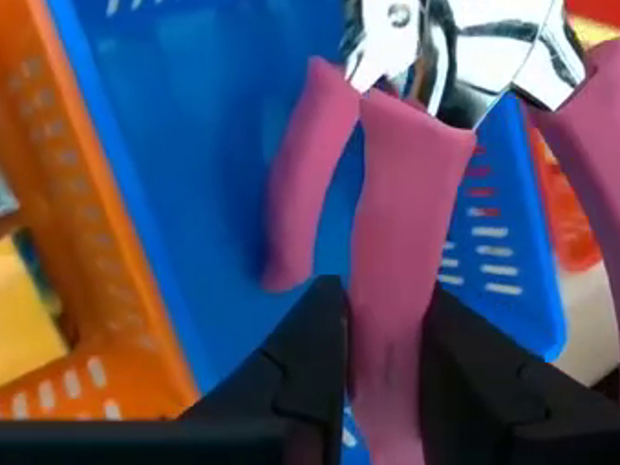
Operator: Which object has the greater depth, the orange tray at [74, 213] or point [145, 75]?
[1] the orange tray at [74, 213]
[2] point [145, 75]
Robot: 2
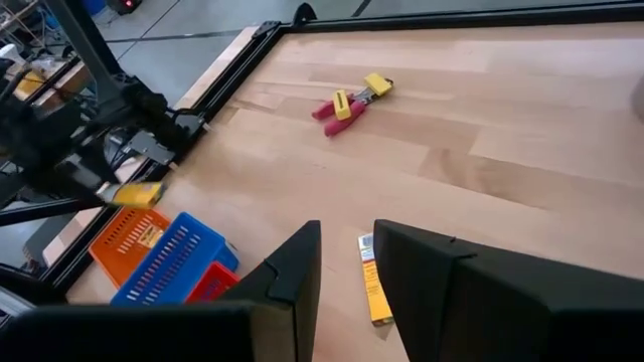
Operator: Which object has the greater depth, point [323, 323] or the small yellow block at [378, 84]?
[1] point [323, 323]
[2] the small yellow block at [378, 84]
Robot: 2
